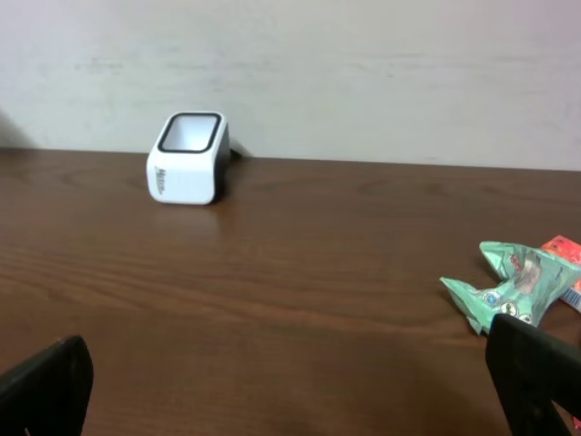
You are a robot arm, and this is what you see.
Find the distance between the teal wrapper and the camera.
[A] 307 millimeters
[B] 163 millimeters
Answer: [A] 307 millimeters
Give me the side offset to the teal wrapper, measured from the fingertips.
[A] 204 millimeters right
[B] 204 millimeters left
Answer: [A] 204 millimeters right
